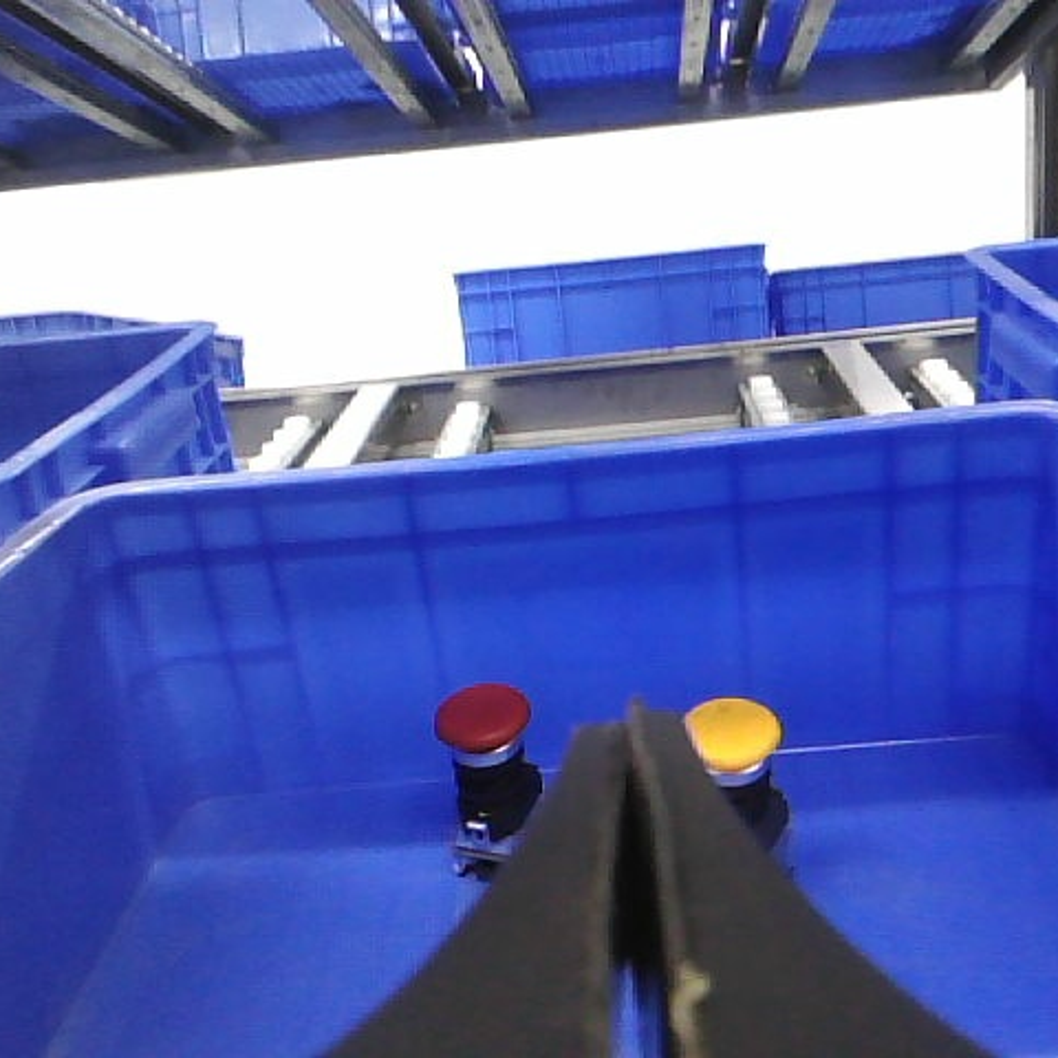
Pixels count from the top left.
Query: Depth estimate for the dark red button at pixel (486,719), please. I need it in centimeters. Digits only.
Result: 43.4
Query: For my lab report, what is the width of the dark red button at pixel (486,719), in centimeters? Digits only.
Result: 3.8
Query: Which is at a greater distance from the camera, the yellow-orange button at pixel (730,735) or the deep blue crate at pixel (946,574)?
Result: deep blue crate
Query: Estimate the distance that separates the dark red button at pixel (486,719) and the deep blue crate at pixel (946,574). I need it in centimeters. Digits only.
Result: 20.9
